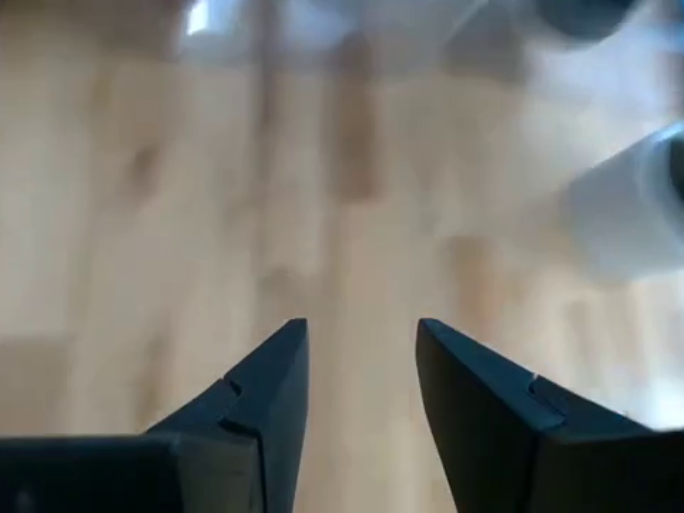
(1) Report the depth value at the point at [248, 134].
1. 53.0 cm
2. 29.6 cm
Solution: 2. 29.6 cm
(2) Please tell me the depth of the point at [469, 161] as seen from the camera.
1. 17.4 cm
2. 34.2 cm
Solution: 2. 34.2 cm
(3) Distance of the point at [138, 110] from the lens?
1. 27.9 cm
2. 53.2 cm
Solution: 1. 27.9 cm
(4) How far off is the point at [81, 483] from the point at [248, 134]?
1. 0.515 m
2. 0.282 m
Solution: 2. 0.282 m
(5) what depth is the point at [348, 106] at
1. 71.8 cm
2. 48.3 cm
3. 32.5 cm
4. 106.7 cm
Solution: 3. 32.5 cm
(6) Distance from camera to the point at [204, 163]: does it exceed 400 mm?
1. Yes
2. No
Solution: 2. No
